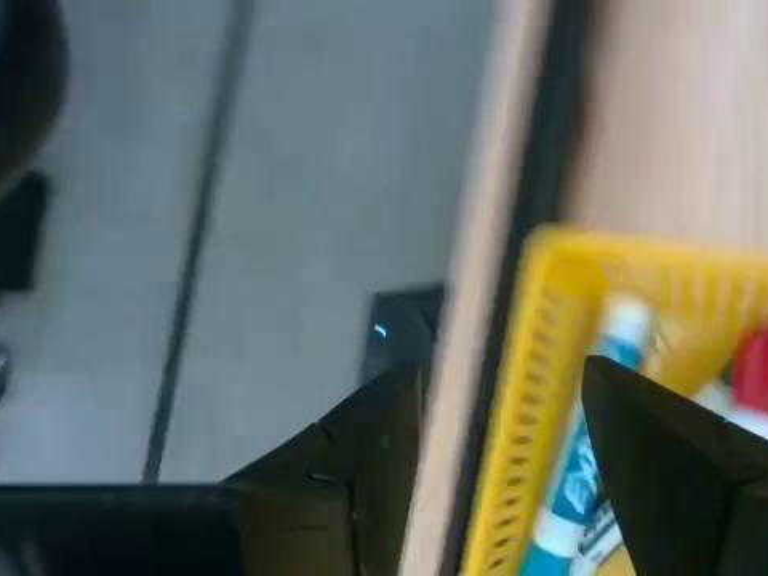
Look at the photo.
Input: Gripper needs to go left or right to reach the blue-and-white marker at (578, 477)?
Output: Right.
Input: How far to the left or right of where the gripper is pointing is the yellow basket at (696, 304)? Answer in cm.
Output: 6.9 cm right.
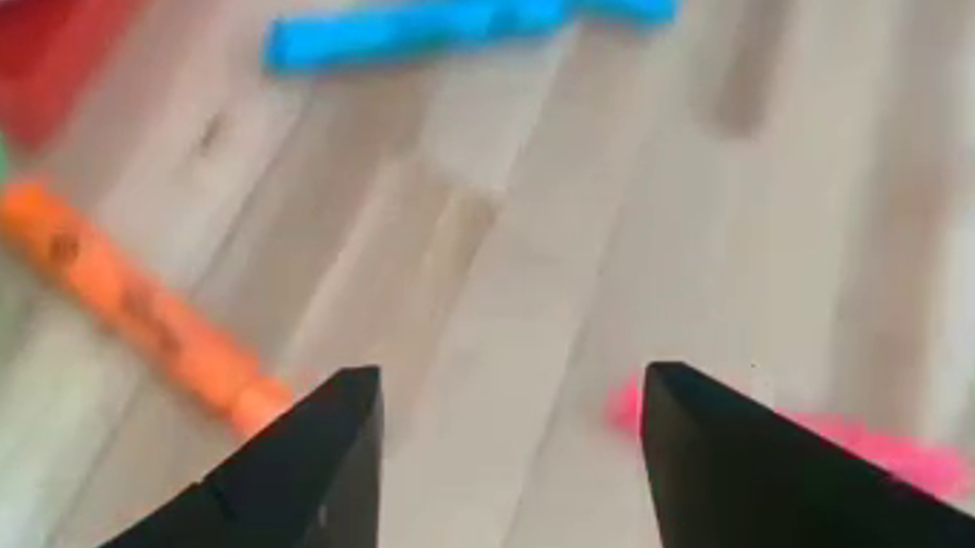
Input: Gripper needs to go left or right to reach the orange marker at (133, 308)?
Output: Left.
